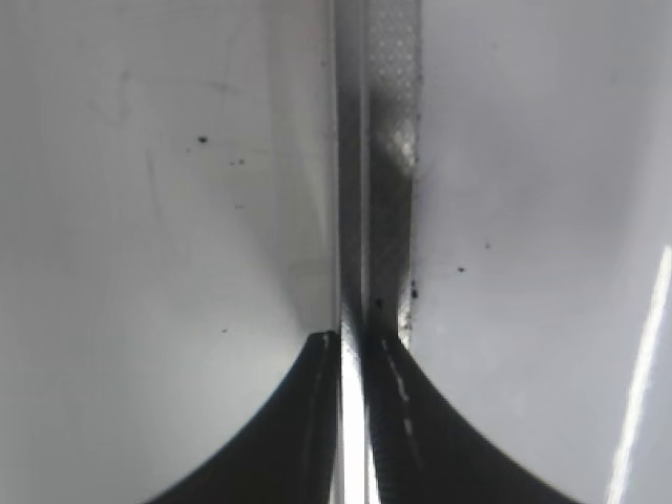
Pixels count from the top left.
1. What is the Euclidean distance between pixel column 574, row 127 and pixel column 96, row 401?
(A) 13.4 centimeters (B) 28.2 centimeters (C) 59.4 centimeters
(A)
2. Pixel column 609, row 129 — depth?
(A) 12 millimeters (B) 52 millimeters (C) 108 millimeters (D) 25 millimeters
(C)
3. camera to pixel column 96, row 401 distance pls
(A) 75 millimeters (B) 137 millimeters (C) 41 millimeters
(B)
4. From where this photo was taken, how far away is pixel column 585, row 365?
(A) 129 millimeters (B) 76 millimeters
(A)
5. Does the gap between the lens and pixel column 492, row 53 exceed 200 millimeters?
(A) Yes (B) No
(B)
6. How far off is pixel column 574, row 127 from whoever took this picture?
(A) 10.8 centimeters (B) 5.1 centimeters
(A)
